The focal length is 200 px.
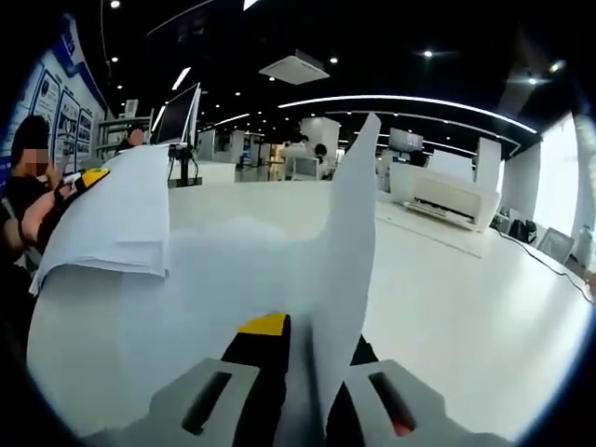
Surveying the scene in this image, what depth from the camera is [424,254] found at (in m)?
0.244

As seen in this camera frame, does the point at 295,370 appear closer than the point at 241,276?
Yes

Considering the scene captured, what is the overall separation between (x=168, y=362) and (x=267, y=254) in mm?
149

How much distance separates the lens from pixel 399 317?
0.127 meters

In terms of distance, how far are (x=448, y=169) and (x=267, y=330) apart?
3.124 feet

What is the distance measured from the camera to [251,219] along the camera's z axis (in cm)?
30.9

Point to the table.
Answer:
(466,307)

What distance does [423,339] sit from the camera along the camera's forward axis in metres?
0.103

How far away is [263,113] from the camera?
4.394 metres

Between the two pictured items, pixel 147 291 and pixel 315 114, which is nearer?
pixel 147 291

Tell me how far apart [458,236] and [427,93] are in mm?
3994

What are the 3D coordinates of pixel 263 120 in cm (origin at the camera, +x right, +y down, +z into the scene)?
(-90.0, -268.4, 441.3)

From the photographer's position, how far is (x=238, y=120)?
435.5 centimetres

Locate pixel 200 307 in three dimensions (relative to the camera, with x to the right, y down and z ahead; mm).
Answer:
(-69, 57, 117)

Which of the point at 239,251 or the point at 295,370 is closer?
the point at 295,370

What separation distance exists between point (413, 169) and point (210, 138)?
3.717 metres

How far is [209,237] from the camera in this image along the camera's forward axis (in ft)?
0.747

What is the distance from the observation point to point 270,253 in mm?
208
